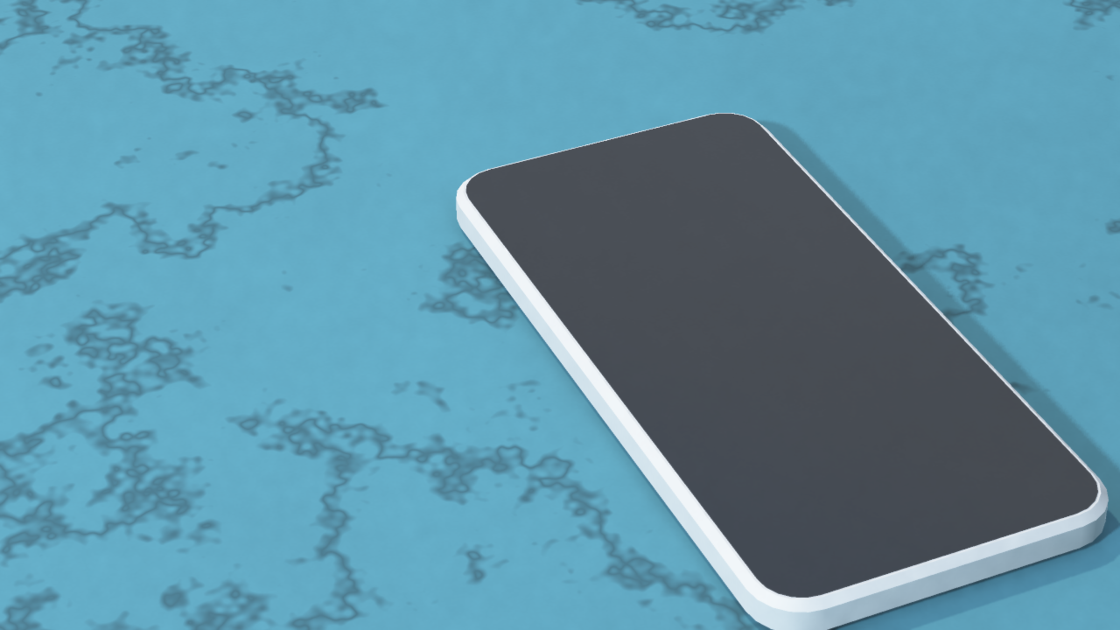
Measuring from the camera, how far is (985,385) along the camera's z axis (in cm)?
51.1

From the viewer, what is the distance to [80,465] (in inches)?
19.92

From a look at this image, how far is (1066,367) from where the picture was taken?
52.9 centimetres

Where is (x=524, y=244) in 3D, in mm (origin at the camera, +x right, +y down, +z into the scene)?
(-7, -14, 549)

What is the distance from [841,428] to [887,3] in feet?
0.562

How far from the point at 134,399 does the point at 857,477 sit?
0.139 metres

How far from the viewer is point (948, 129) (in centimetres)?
59.8

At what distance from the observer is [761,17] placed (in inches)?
25.10

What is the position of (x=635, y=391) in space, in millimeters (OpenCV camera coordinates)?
(14, 14, 510)

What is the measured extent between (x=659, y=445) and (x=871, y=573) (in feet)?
0.163

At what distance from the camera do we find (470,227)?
560 millimetres

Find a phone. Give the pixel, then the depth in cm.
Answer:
(777,373), 51.5 cm

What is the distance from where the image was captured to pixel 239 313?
1.785 ft

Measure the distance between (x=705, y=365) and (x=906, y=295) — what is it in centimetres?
4.6

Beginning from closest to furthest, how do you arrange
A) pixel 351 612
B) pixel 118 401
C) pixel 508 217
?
pixel 351 612 → pixel 118 401 → pixel 508 217

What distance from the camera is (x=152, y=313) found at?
21.43 inches

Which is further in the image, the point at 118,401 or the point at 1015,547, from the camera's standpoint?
the point at 118,401

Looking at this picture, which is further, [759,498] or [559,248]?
[559,248]
